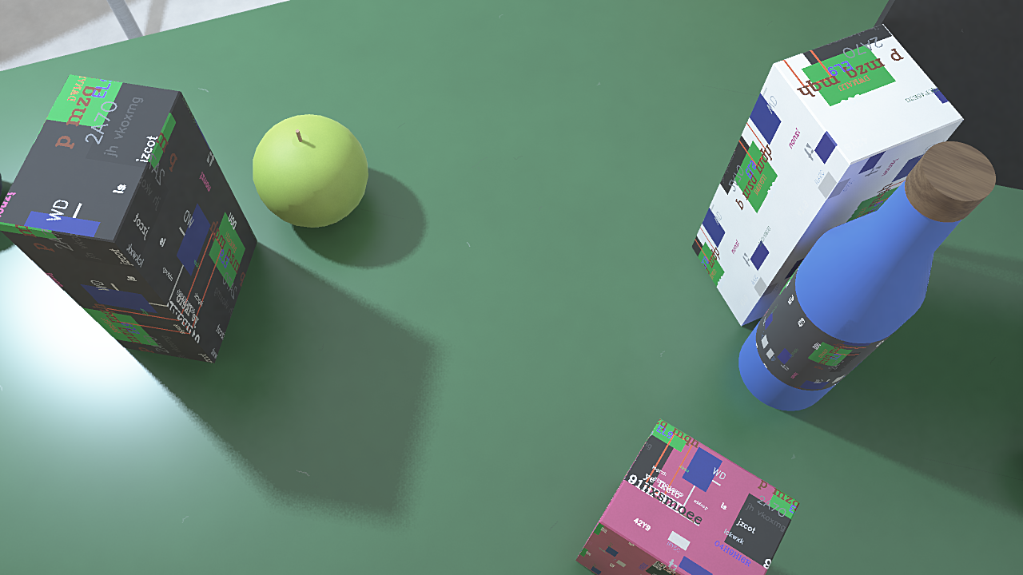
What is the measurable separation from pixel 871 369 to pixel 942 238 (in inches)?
8.09

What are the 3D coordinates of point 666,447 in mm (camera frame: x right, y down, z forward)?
(75, 78, 402)

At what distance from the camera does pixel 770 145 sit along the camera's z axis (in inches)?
17.71

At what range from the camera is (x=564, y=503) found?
510 millimetres

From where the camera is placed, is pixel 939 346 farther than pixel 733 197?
Yes

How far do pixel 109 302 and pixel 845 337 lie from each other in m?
0.407

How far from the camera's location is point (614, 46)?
2.209ft

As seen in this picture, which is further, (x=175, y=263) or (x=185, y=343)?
(x=185, y=343)

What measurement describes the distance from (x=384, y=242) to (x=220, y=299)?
11.8 cm

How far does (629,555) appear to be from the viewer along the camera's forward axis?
1.328 feet

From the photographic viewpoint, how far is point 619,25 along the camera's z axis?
0.683 m

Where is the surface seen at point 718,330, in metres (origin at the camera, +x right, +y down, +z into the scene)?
(0.141, 0.029, 0.564)

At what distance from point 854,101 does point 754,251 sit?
12.4 centimetres

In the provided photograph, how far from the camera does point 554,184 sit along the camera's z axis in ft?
2.012

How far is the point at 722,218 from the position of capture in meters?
0.533

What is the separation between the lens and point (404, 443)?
1.722 feet

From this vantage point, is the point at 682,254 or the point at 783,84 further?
the point at 682,254
